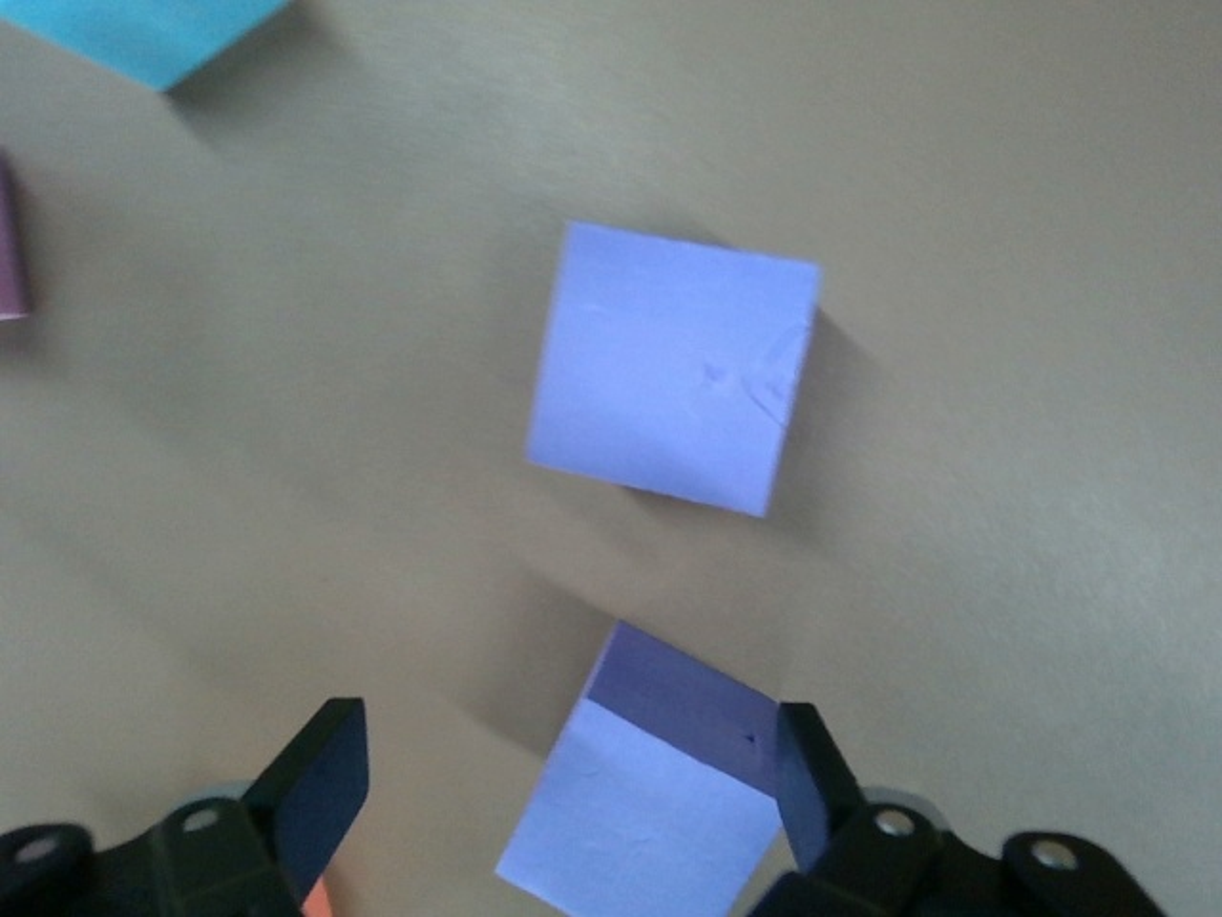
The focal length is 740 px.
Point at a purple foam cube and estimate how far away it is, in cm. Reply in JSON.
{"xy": [676, 339], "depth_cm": 17.5}
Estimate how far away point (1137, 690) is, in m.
0.225
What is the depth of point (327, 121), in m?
0.244
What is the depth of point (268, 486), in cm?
26.6
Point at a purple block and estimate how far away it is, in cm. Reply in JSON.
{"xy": [14, 306], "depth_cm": 27.0}
